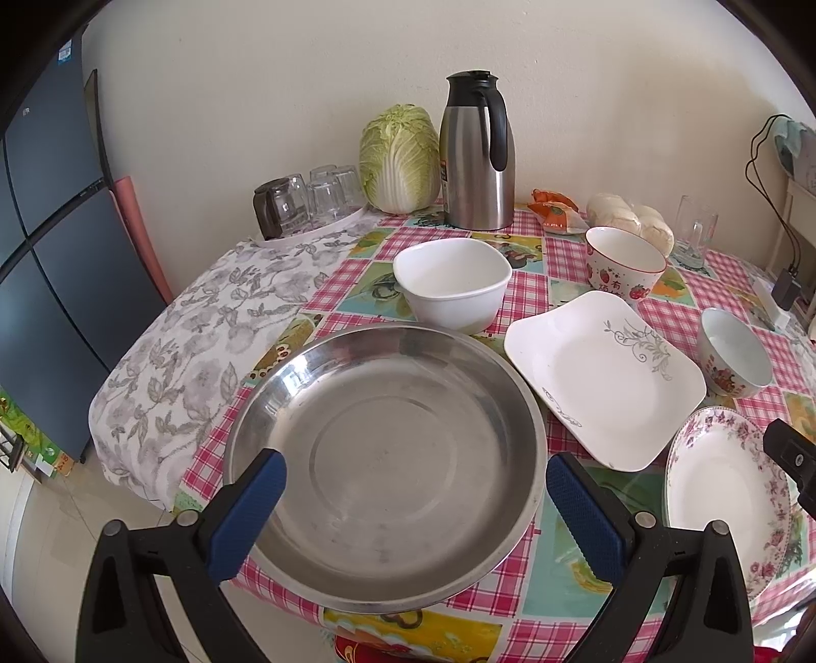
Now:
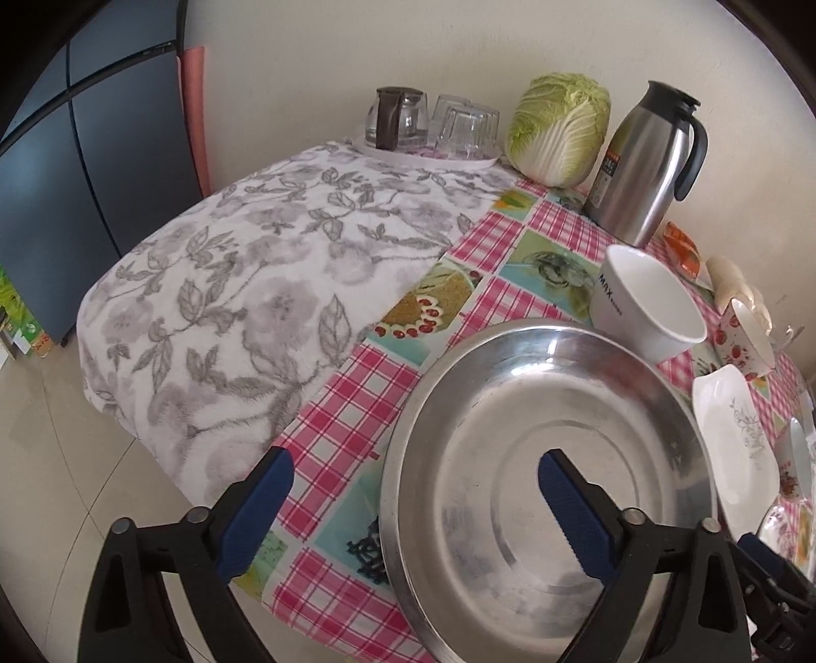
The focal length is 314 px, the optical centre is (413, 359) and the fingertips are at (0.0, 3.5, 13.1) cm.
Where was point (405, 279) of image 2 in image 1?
[271, 337]
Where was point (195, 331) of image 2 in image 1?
[158, 406]
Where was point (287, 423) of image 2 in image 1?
[204, 441]
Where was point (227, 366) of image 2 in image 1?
[176, 420]
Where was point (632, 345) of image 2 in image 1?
[429, 321]
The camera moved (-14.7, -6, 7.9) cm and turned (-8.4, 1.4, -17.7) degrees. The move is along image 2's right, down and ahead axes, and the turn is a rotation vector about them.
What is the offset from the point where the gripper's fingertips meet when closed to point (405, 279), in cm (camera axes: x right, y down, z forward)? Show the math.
In image 1: (271, 337)
Lens distortion: too large to triangulate
Estimated depth: about 25.1 cm
Right of the camera = (x - centre x) * depth / focal length = (405 - 413) * 25.1 / 314 = -0.6 cm
Down from the camera = (y - centre y) * depth / focal length = (279 - 359) * 25.1 / 314 = -6.4 cm
Offset = (right, down, depth) - fingertips = (-0.6, -6.4, 25.1) - (0.0, 3.5, 13.1) = (-0.6, -9.9, 12.0) cm
Between the fingers? no
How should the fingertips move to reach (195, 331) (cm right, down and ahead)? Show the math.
In image 1: (158, 406)
Lens distortion: too large to triangulate
Estimated depth: about 19.8 cm
Right of the camera: about -16.8 cm
Down from the camera: about -2.1 cm
Offset = (right, down, depth) - fingertips = (-16.8, -2.1, 19.8) - (0.0, 3.5, 13.1) = (-16.8, -5.6, 6.7) cm
Between the fingers? no
